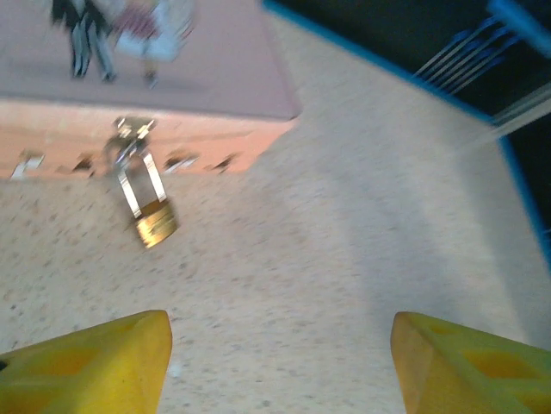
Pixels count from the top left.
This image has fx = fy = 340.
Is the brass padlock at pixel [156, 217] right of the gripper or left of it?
Left
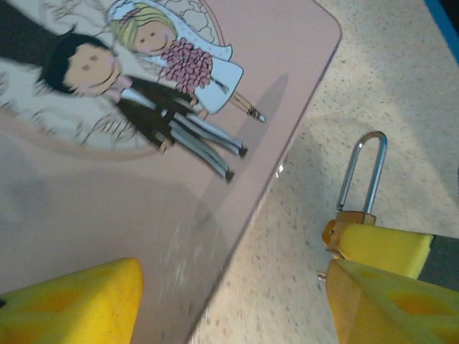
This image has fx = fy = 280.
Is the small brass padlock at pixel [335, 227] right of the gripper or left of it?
Right
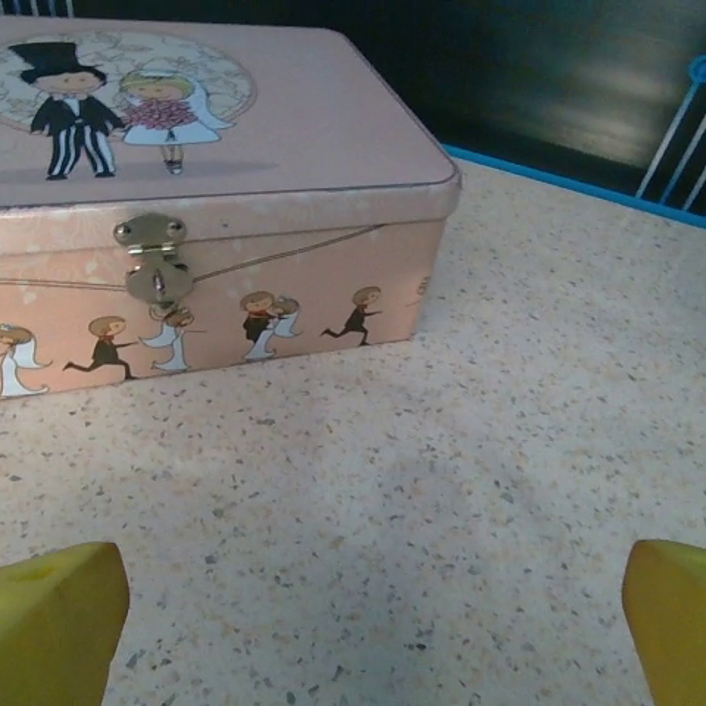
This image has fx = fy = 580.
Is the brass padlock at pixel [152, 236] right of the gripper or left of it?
Left
